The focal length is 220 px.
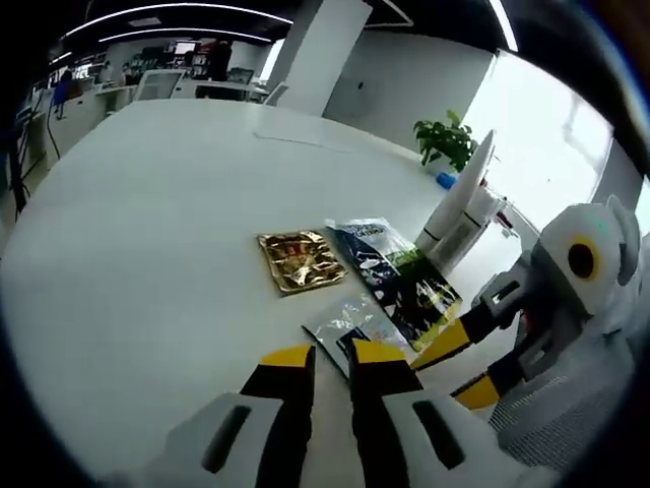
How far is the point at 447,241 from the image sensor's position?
234mm

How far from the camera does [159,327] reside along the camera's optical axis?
91mm

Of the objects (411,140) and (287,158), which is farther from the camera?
(411,140)

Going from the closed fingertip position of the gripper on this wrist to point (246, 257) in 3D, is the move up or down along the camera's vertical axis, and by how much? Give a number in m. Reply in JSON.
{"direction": "up", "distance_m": 0.039}

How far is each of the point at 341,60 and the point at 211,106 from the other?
2693 millimetres

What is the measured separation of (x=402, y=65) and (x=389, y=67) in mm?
234

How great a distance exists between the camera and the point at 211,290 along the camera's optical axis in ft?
0.416

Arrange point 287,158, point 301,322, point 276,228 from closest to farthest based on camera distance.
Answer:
point 301,322 < point 276,228 < point 287,158

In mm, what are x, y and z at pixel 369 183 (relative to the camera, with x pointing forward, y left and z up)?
(409, -80, 119)

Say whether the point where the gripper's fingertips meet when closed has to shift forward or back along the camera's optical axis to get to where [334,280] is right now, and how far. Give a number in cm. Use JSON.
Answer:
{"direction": "forward", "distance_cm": 5.2}

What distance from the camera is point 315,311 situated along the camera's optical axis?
0.488ft

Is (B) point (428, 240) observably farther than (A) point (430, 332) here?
Yes

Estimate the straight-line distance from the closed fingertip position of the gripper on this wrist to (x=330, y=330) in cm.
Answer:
1.9

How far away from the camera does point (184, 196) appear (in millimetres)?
182

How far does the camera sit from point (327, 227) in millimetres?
224

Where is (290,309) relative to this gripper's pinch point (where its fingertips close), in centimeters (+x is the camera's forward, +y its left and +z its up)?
(1.8, 2.4, 0.5)

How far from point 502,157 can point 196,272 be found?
2693 millimetres

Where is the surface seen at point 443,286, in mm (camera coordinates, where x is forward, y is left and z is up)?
(226, -136, -51)

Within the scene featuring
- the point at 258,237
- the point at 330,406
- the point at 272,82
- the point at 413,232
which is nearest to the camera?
the point at 330,406

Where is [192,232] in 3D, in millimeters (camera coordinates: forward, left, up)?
(155, 116, 10)

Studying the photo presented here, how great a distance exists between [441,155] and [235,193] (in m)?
0.972

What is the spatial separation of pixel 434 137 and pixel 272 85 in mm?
2597

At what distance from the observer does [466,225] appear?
21.1 cm

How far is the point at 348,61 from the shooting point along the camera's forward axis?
2.824 m

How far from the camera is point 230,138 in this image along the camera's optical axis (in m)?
0.345

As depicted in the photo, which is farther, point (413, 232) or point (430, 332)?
point (413, 232)

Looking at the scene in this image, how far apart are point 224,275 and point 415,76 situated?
3310 mm
